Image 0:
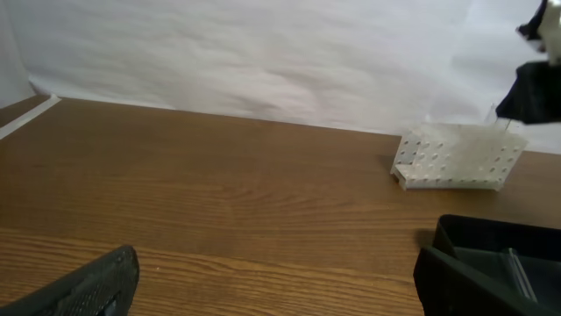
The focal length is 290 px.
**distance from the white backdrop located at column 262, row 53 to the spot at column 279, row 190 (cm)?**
30.2

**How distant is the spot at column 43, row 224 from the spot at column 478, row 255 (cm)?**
51.5

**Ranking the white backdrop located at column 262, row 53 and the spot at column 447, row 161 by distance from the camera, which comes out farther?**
white backdrop located at column 262, row 53

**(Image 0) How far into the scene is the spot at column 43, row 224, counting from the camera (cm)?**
32.4

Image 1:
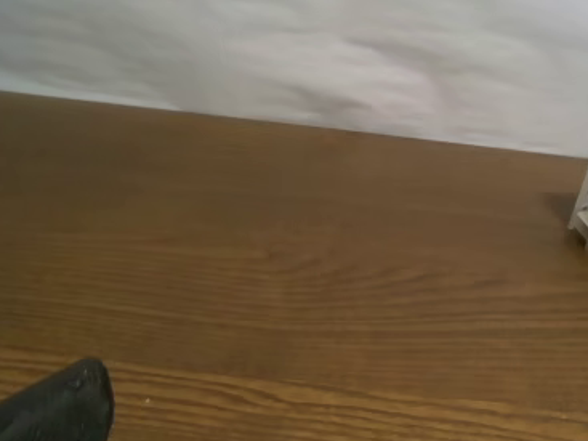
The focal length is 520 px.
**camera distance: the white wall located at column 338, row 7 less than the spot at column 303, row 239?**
No.

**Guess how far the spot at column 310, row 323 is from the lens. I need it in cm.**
35.8

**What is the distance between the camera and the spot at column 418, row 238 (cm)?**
44.7

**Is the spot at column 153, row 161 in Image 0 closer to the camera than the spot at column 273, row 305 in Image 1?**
No.

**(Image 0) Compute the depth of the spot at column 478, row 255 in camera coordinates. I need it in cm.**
34.0

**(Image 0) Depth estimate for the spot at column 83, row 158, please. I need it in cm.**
44.7

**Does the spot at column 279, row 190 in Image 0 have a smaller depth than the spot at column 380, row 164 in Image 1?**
Yes.

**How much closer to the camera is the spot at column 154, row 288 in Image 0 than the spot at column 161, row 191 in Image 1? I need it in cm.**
22.9

